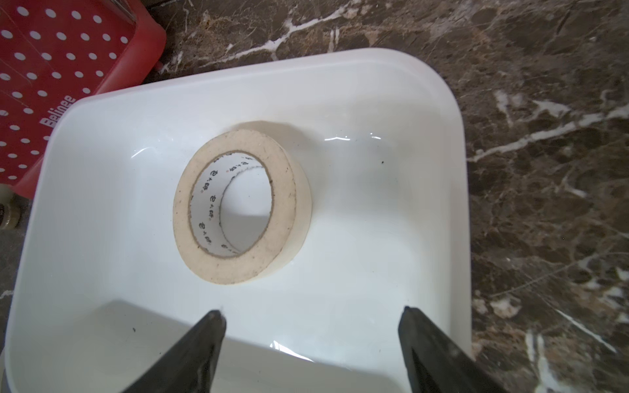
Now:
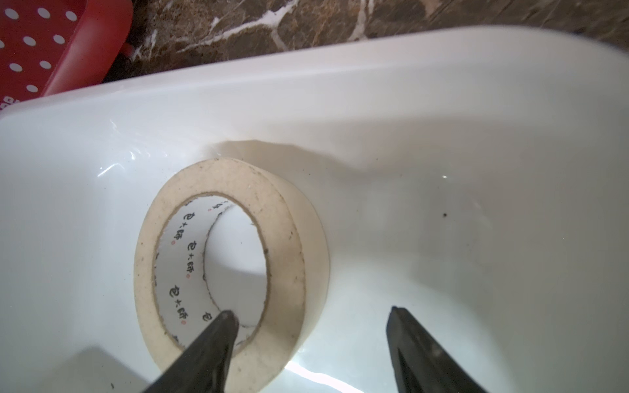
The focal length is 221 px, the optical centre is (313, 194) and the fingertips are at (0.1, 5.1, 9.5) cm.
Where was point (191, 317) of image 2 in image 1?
[213, 243]
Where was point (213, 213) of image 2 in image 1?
[229, 175]
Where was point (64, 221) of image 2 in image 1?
[103, 192]
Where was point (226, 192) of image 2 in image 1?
[244, 150]
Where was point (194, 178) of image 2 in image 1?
[221, 144]
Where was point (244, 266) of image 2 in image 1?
[250, 212]
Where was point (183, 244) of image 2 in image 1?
[207, 195]
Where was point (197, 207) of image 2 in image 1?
[221, 165]
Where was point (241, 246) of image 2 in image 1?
[249, 198]
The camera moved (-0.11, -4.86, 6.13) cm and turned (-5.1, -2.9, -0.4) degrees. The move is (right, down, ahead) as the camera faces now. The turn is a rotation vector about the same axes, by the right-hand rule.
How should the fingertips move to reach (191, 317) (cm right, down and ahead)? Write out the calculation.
Same point in image 1: (213, 243)
Lens distortion: small
Corrected for the turn = (213, 243) rotated by (5.1, 2.9, 0.4) degrees = (227, 221)
Parallax in y = 221 - 317 = -96 px
Pixels from centre = 221 - 194 = 27 px
Depth = (focal length * move down - pixels from centre * move ahead) / parallax = (221 * (-4.86) - 27 * 6.13) / (-96) = (-1074.06 - 165.51) / (-96) = -1239.57 / (-96) = 12.9 cm
Right of the camera ~ -7.2 cm
Down from the camera ~ 6.7 cm
Offset = (right, down, depth) - fingertips = (-7.2, 6.7, 12.9) - (0.1, 5.1, 9.5) = (-7.3, 1.6, 3.4) cm
Between the fingers? no
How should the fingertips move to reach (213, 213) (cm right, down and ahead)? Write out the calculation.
Same point in image 1: (229, 175)
Lens distortion: small
Corrected for the turn = (229, 175) rotated by (5.1, 2.9, 0.4) degrees = (241, 155)
Parallax in y = 155 - 213 = -58 px
Pixels from centre = 155 - 194 = -39 px
Depth = (focal length * move down - pixels from centre * move ahead) / parallax = (221 * (-4.86) - (-39) * 6.13) / (-58) = (-1074.06 - (-239.07)) / (-58) = -834.99 / (-58) = 14.4 cm
Right of the camera = (x - centre x) * depth / focal length = (213 - 313) * 14.4 / 221 = -6.5 cm
Down from the camera = (y - centre y) * depth / focal length = (213 - 194) * 14.4 / 221 = 1.2 cm
Offset = (right, down, depth) - fingertips = (-6.5, 1.2, 14.4) - (0.1, 5.1, 9.5) = (-6.6, -3.9, 4.9) cm
Between the fingers? no
